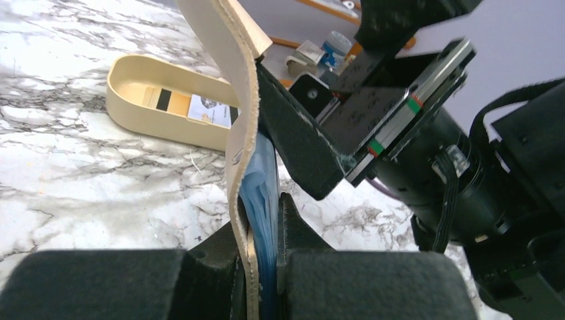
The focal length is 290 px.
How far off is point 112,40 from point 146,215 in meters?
0.30

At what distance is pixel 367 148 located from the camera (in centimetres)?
12.4

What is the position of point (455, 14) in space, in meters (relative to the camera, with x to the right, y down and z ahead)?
(0.068, -0.060, 0.115)

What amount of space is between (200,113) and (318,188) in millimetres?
298

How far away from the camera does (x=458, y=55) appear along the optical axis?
124 millimetres

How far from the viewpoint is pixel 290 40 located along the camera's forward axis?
0.73m

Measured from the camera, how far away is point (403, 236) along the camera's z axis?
0.43 metres

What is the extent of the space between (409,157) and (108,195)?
0.25 m

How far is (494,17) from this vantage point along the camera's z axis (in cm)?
60.6

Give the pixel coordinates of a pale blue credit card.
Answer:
(265, 190)

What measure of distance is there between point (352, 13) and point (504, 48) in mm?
326

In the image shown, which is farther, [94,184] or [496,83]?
[496,83]

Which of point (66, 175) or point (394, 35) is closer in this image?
point (394, 35)

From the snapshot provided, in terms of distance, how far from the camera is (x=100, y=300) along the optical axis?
0.03 meters

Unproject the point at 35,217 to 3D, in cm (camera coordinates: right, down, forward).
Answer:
(-19.4, 4.2, 22.2)

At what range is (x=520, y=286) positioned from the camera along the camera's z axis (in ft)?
0.57

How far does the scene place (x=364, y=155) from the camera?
124 mm

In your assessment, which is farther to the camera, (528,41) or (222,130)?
(528,41)

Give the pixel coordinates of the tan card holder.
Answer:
(236, 100)
